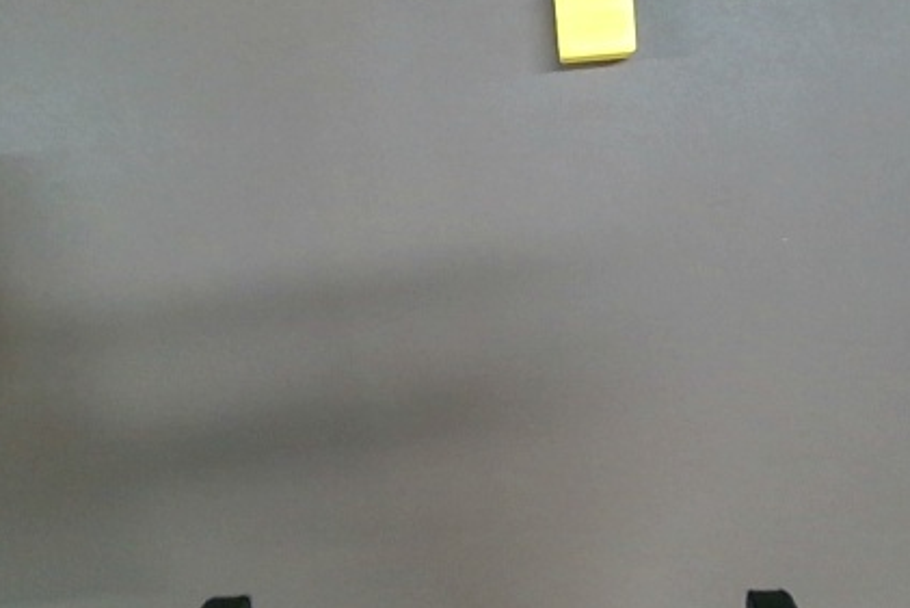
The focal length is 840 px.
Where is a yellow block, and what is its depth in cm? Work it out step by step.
Location: (597, 29)
Edge pixels: (555, 21), (635, 15)
Apparent size = √((635 - 555)² + (21 - 15)²) = 80 px
Physical size ≈ 5.0 cm
Distance = focal length × physical size / apparent size = 840 × 5.0 / 80 = 52.5 cm
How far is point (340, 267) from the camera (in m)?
0.606
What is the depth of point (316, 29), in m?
0.573
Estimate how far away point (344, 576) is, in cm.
65.6
